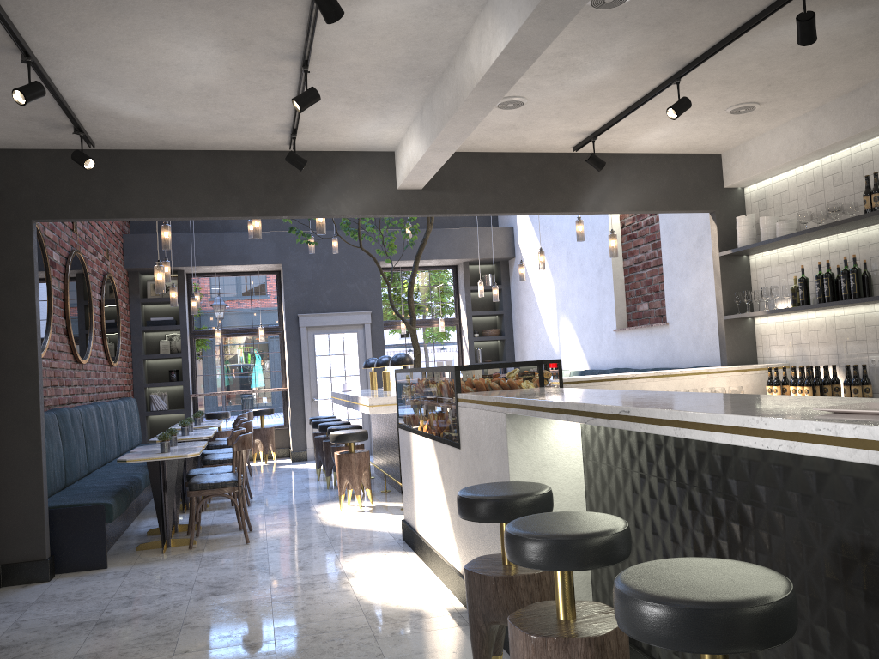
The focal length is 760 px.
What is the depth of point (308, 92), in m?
4.075
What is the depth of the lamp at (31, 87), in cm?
378.9
